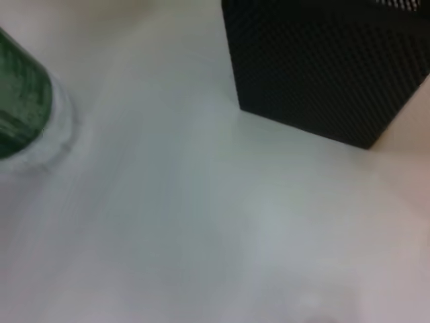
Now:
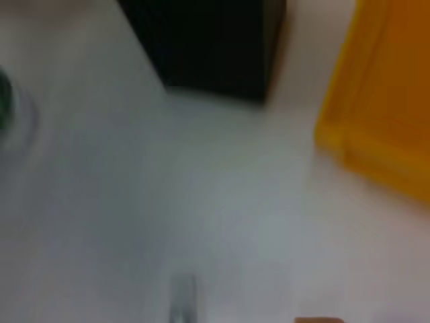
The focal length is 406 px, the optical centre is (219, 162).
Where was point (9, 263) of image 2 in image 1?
[20, 296]
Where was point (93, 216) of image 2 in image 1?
[134, 250]
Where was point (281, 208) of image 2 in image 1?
[387, 278]
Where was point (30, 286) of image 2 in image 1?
out of view
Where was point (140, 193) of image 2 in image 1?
[198, 229]
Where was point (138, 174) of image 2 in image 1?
[196, 203]
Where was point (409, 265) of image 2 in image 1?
out of view
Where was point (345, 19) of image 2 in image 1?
out of view
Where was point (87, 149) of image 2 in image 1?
[135, 161]
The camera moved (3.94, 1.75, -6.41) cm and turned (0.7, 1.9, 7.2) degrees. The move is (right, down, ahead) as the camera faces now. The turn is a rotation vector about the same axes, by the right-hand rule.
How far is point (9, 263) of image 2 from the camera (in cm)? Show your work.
In image 1: (20, 296)
Lens distortion: small
With the camera's turn undone = (20, 296) rotated by (-0.7, -1.9, -7.2) degrees = (21, 329)
Disparity in y = 329 - 263 = 66 px
Pixels from centre = 329 - 162 = 167 px
Depth = (focal length * move down - pixels from centre * move ahead) / disparity = (406 * 1.75 - 167 * (-6.41)) / 66 = (710.5 - (-1070.47)) / 66 = 1780.97 / 66 = 27.0 cm
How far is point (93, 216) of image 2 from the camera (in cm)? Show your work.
In image 1: (134, 250)
Lens distortion: small
With the camera's turn undone = (134, 250) rotated by (-0.7, -1.9, -7.2) degrees = (132, 267)
Disparity in y = 267 - 216 = 51 px
Pixels from centre = 267 - 162 = 105 px
Depth = (focal length * move down - pixels from centre * move ahead) / disparity = (406 * 1.75 - 105 * (-6.41)) / 51 = (710.5 - (-673.05)) / 51 = 1383.55 / 51 = 27.1 cm
